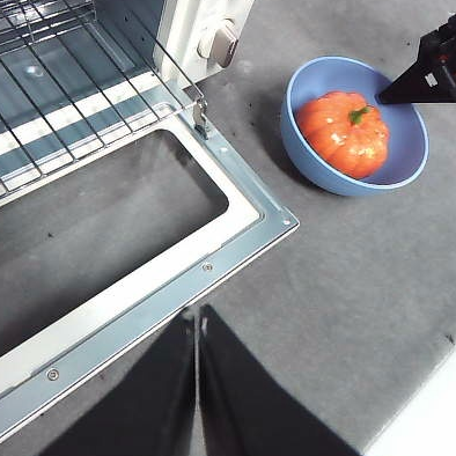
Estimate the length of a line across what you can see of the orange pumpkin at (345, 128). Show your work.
Physical size: about 8.2 cm
Opposite edges: (321, 97), (377, 169)
Size in the image = sqrt((377 - 321)^2 + (169 - 97)^2) = 91 px
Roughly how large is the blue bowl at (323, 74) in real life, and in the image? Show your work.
Physical size: about 13.0 cm
Opposite edges: (281, 126), (424, 126)
Size in the image = 424 - 281 = 143 px
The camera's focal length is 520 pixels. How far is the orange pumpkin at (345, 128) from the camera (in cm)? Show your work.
Depth = focal length * physical size / size in the image = 520 * 8.2 / 91 = 46.9 cm
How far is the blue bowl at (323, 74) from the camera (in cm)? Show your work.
Depth = focal length * physical size / size in the image = 520 * 13.0 / 143 = 47.3 cm
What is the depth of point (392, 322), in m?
0.423
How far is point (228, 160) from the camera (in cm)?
42.9
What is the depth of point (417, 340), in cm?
42.0
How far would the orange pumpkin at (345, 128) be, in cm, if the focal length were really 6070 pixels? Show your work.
Depth = focal length * physical size / size in the image = 6070 * 8.2 / 91 = 547.0 cm
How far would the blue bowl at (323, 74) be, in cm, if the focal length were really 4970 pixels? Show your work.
Depth = focal length * physical size / size in the image = 4970 * 13.0 / 143 = 451.8 cm
